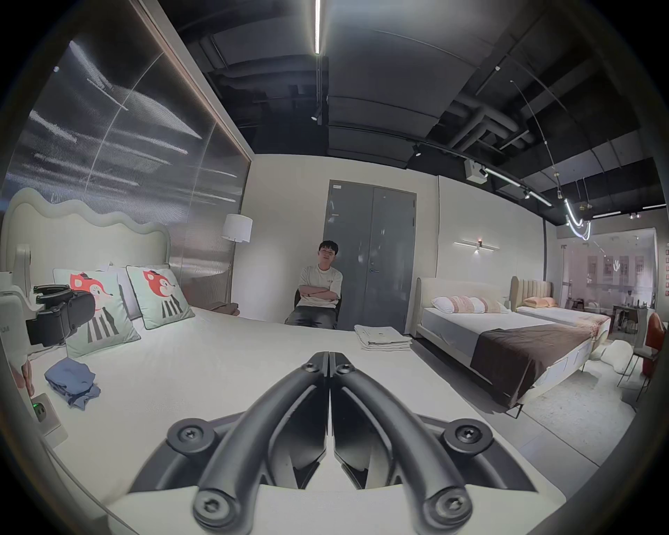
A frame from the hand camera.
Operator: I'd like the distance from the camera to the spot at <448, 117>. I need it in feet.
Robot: 7.6 ft from the camera.
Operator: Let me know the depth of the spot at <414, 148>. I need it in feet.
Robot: Maybe 7.0 ft.
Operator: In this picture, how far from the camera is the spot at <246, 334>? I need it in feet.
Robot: I'd say 3.3 ft.
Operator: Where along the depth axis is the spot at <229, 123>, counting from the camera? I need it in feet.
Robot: The depth is 6.1 ft.
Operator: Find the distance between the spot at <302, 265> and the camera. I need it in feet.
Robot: Looks like 9.4 ft.
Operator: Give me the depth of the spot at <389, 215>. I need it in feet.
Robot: Depth: 9.7 ft.
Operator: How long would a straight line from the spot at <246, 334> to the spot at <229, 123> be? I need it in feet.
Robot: Looks like 8.4 ft.
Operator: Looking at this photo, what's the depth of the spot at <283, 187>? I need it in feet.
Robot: It's 9.4 ft away.
